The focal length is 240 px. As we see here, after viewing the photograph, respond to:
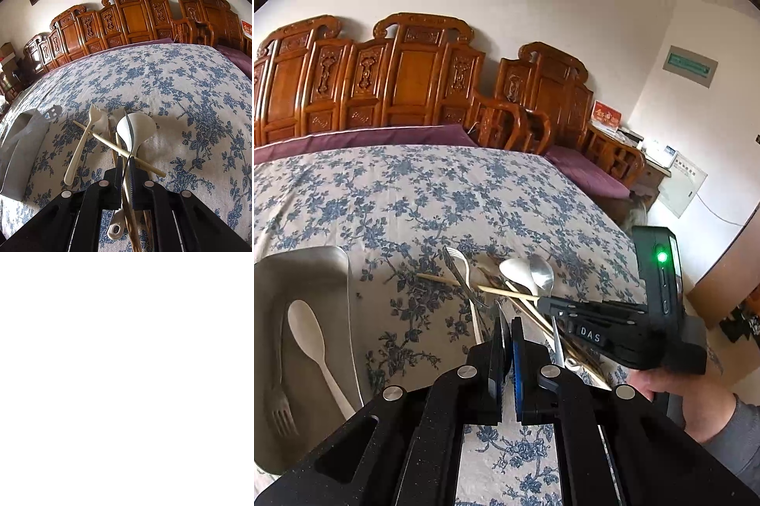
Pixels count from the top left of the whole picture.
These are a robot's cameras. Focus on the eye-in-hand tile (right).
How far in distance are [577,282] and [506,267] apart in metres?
0.119

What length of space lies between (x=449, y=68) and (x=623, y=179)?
1165 millimetres

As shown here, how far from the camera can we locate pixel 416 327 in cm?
22.5

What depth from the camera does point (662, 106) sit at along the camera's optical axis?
136.3 cm

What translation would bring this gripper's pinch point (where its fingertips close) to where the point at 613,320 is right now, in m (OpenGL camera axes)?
(0.088, -0.014, -0.050)

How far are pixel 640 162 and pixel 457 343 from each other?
134.2 cm

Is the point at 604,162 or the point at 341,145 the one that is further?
the point at 604,162

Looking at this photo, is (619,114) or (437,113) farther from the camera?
(619,114)

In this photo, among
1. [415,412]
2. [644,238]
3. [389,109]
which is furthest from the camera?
[389,109]

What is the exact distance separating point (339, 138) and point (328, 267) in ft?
3.006

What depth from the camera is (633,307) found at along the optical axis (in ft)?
0.717

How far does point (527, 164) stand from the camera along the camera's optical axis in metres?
0.661

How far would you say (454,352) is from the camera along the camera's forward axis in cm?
21.9

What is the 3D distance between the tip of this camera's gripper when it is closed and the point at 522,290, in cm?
16.7

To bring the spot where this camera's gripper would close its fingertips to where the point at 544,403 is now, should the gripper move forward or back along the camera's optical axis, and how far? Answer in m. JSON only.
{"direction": "back", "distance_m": 0.062}

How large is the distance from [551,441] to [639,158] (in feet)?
4.542

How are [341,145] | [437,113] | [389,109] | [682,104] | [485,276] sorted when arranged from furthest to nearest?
[682,104] → [437,113] → [389,109] → [341,145] → [485,276]

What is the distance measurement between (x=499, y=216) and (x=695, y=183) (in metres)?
1.684

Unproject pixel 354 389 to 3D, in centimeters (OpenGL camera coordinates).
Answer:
(-13.7, -11.9, -15.5)

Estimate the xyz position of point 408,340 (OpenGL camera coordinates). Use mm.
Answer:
(-98, -86, -212)

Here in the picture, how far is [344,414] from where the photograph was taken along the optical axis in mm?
133

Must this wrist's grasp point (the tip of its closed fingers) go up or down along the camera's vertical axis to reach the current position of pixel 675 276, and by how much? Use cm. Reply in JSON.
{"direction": "up", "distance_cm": 2.6}

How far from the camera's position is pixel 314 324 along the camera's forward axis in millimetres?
164

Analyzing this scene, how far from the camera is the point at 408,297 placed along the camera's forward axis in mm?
248

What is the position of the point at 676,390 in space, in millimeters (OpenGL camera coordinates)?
(134, -105, -129)

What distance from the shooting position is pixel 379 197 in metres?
0.361

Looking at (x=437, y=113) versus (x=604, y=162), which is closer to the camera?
(x=437, y=113)
